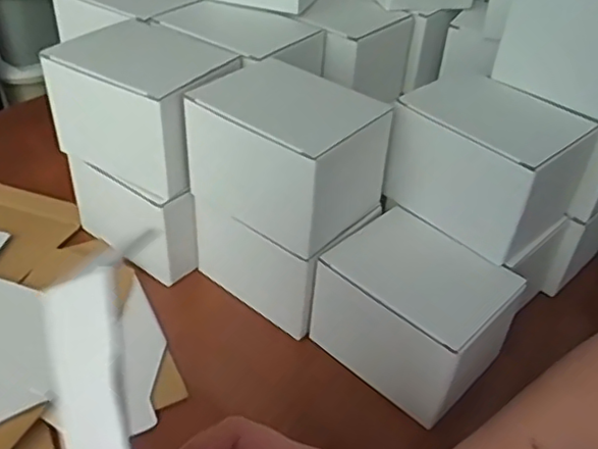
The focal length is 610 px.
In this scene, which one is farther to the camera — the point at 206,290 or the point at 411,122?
the point at 206,290

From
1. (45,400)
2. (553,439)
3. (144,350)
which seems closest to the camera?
(553,439)

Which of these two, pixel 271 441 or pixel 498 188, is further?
pixel 498 188

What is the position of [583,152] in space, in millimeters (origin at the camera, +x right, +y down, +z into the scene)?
(206, -52, 435)

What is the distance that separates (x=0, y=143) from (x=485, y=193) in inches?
19.71

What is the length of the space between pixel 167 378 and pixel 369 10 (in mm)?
385

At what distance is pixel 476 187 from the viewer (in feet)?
1.35

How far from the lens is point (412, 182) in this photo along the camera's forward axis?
0.45 metres

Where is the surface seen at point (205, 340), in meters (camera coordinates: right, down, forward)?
(-0.076, 0.094, 0.506)

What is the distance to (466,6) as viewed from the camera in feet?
1.92

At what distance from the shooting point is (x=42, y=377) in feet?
1.33

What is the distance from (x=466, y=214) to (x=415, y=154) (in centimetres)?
5.7

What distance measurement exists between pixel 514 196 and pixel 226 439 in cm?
23.2

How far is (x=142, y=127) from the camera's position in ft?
1.41

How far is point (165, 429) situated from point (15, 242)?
0.720 feet

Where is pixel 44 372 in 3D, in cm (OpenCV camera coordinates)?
(-16.5, 9.7, 40.9)

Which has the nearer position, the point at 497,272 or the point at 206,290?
the point at 497,272

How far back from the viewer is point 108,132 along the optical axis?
452 mm

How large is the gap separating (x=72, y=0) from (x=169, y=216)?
23.1 cm

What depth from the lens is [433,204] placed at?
44.5 cm

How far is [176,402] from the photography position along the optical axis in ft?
1.37

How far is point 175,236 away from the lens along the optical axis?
478 millimetres

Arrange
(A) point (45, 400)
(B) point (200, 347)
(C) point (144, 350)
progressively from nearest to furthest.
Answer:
1. (A) point (45, 400)
2. (C) point (144, 350)
3. (B) point (200, 347)
